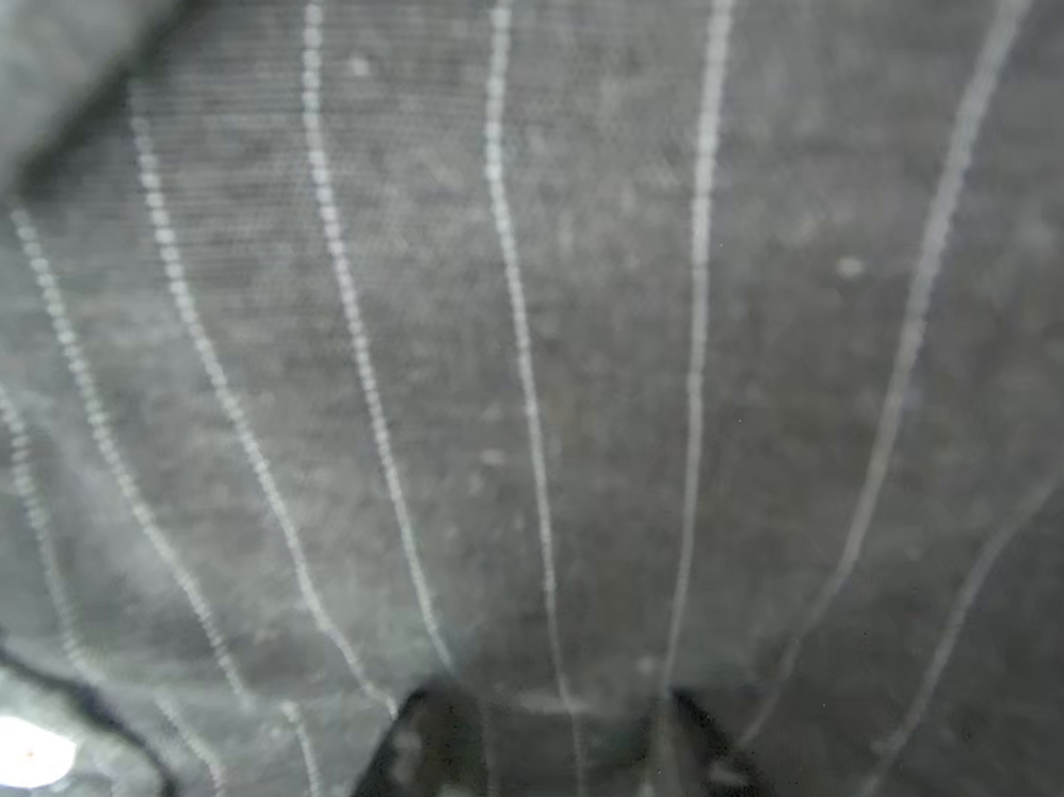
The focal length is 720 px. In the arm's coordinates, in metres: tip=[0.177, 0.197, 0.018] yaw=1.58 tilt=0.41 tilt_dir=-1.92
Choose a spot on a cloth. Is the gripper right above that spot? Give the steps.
Cloth: at (593, 229)
Going straight down, the gripper lands at: (528, 729)
Error right in the picture ≈ 0.008 m
Error up in the picture ≈ 0.063 m
Picture right, in the arm's axes = (cos(yaw), sin(yaw)) = (cos(1.58), sin(1.58)) = (-0.009, 1.000)
Picture up, in the arm's axes = (-sin(yaw), cos(yaw)) = (-1.000, -0.009)
Move = error right × picture right + error up × picture up = 0.008 × (-0.009, 1.000) + 0.063 × (-1.000, -0.009) = (-0.063, 0.007) m
Goal = tip + move = (0.177, 0.197) + (-0.063, 0.007) = (0.114, 0.204) m
Length of the move = √((-0.063)² + 0.007²) = 0.063 m
Lined up (within 0.02 m)? 0.063 ≥ 0.02, so no
